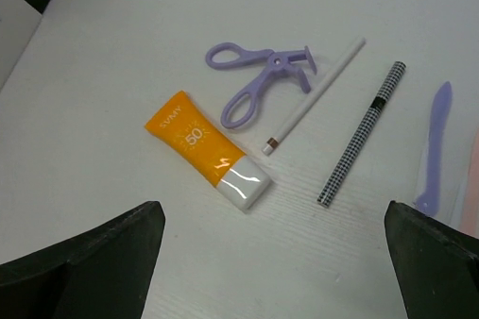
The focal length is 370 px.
Going sideways from the right border of the picture to the white cap near x=244, y=182, would the path cross the white pencil near x=353, y=48's horizontal position?
yes

Of the two ends of the x-interval covering the white cap near x=244, y=182 and the purple blade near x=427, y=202, which, right or left, is set by the white cap near x=244, y=182?
left

If this image were mirrored top-to-bottom, would the purple blade then be to the left or right of the white pencil near x=353, y=48?
right

After the wrist spins the camera 360 degrees about its viewing axis, where does the checkered pencil near x=372, y=114 appear, right or left?
right

If the picture were flipped upside down, would the checkered pencil near x=372, y=114 be below the purple blade?
yes

